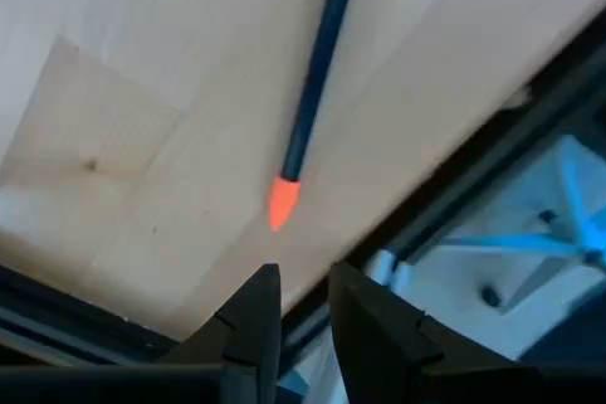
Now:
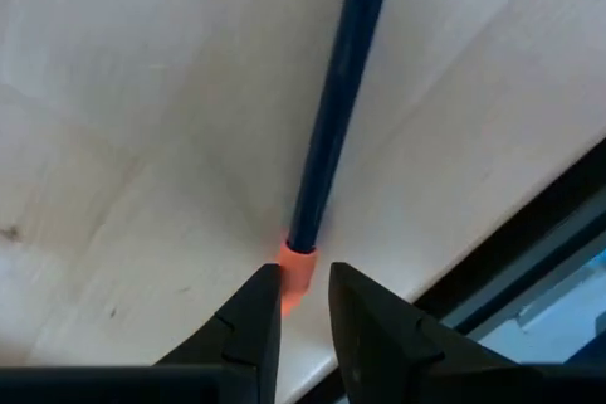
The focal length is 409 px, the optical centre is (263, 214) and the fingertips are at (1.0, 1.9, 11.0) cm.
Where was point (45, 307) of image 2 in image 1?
[106, 227]
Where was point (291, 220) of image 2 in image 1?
[283, 159]
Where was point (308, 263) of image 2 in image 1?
[295, 188]
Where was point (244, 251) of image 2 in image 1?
[249, 182]
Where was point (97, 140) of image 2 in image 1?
[156, 100]
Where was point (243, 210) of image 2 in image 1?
[250, 152]
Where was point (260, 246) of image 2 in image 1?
[261, 178]
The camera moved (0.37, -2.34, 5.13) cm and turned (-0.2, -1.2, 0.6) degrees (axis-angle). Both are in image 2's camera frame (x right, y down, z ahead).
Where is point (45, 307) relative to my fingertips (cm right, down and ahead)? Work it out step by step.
Match in image 1: (106, 227)
Lens distortion: small
Corrected for the turn = (106, 227) rotated by (0.2, 1.2, -0.6) degrees = (116, 227)
Disparity in y = 227 - 307 = -80 px
Pixels from centre = 227 - 214 = 13 px
Depth = (focal length × move down - pixels from centre × move ahead) / disparity = (409 × (-2.34) - 13 × 5.13) / (-80) = (-957.06 - 66.69) / (-80) = -1023.75 / (-80) = 12.8 cm
Right of the camera = (x - centre x) × depth / focal length = (45 - 263) × 12.8 / 409 = -6.8 cm
Down from the camera = (y - centre y) × depth / focal length = (307 - 214) × 12.8 / 409 = 2.9 cm
Offset = (right, down, depth) - fingertips = (-6.8, 2.9, 12.8) - (1.0, 1.9, 11.0) = (-7.8, 1.0, 1.8) cm
Is that point where the fingertips would close? no
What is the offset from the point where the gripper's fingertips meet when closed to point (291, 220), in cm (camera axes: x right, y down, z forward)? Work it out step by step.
Match in image 1: (283, 159)
Lens distortion: small
Corrected for the turn = (283, 159) rotated by (0.2, 1.2, -0.6) degrees = (291, 157)
Disparity in y = 157 - 220 = -63 px
Pixels from centre = 157 - 214 = -57 px
Depth = (focal length × move down - pixels from centre × move ahead) / disparity = (409 × (-2.34) - (-57) × 5.13) / (-63) = (-957.06 - (-292.41)) / (-63) = -664.65 / (-63) = 10.5 cm
Right of the camera = (x - centre x) × depth / focal length = (291 - 263) × 10.5 / 409 = 0.7 cm
Down from the camera = (y - centre y) × depth / focal length = (220 - 214) × 10.5 / 409 = 0.2 cm
Offset = (right, down, depth) - fingertips = (0.7, 0.2, 10.5) - (1.0, 1.9, 11.0) = (-0.3, -1.7, -0.5) cm
Is that point where the fingertips would close? maybe
